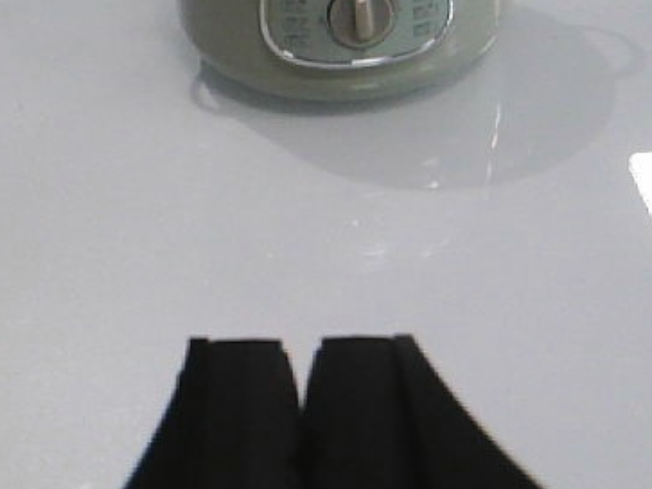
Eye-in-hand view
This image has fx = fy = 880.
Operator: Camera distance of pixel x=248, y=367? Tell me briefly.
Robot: The depth is 107 millimeters.
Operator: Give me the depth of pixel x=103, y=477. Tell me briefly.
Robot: It's 404 millimeters away.
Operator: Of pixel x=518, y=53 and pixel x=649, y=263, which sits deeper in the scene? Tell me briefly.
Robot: It's pixel x=518, y=53.
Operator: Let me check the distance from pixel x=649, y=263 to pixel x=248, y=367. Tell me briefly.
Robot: Roughly 420 millimeters in a straight line.
